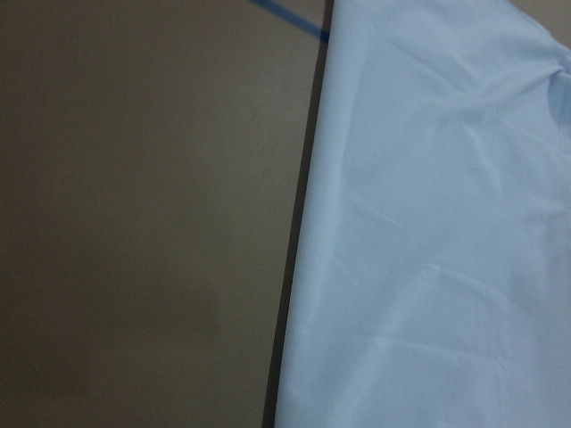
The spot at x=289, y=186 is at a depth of 245 millimeters.
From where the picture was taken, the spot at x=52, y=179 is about 184 millimeters away.
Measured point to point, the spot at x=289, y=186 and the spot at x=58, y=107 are 124 millimeters apart.
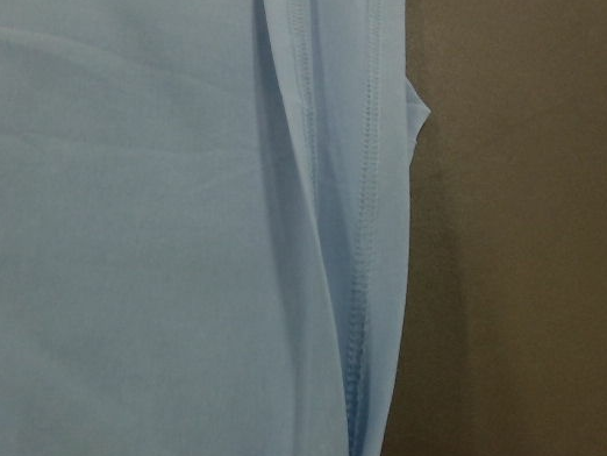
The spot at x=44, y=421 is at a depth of 178 millimeters.
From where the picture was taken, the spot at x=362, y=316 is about 191 millimeters away.
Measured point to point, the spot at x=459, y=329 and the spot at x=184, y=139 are 136 millimeters apart.
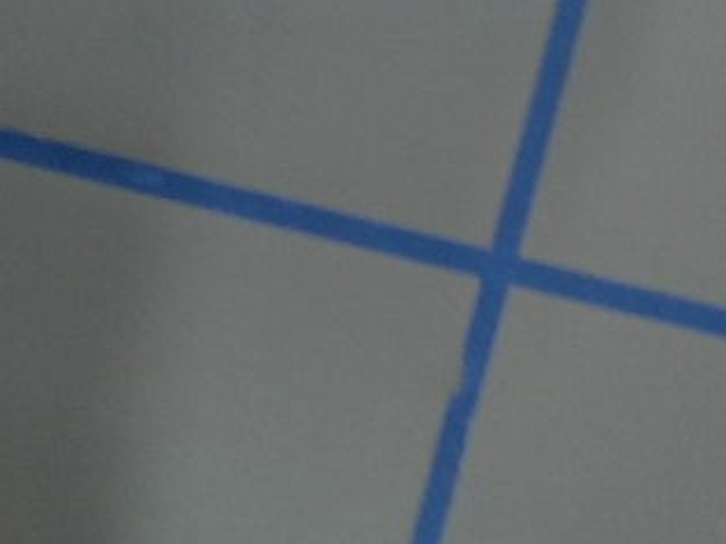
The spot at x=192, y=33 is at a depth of 340 millimeters.
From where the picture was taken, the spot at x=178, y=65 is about 340 millimeters away.
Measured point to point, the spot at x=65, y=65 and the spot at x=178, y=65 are 36 millimeters apart.
